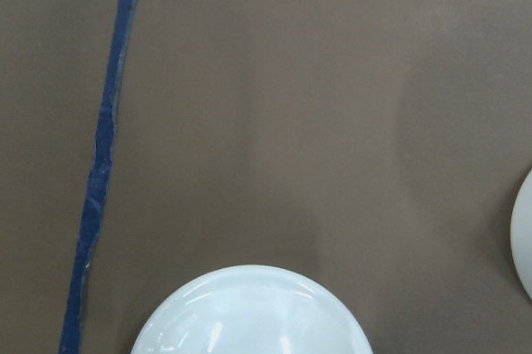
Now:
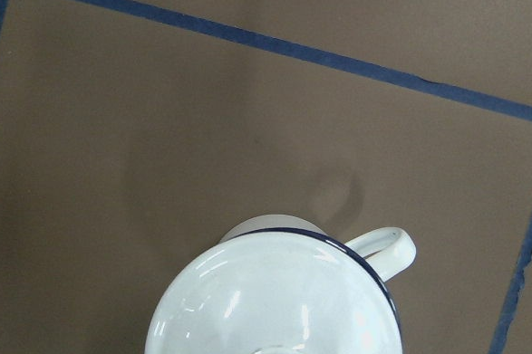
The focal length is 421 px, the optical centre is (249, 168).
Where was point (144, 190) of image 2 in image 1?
[399, 119]
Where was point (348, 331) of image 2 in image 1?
out of view
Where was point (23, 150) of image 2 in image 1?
[208, 81]
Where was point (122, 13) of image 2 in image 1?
out of view
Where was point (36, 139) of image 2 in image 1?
[228, 63]
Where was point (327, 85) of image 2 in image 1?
out of view
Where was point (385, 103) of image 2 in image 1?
out of view
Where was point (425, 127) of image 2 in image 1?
out of view
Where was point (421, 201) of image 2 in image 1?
out of view
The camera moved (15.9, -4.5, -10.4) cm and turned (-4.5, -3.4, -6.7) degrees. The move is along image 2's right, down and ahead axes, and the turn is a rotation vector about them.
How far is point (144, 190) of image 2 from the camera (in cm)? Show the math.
Match in image 1: (399, 119)
Lens distortion: small
With the camera's turn undone = (399, 119) rotated by (4.5, 3.4, 6.7) degrees = (436, 104)
Parallax in x = 436 - 144 = 292 px
Pixels from centre = 436 - 249 = 187 px
Depth = (focal length · move right - pixels from centre · move ahead) / parallax = (421 · 15.9 - 187 · (-10.4)) / 292 = (6693.9 - (-1944.8)) / 292 = 8638.7 / 292 = 29.6 cm
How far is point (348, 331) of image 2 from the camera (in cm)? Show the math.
Match in image 1: out of view, so can't triangulate
Estimated depth ≈ 16.7 cm
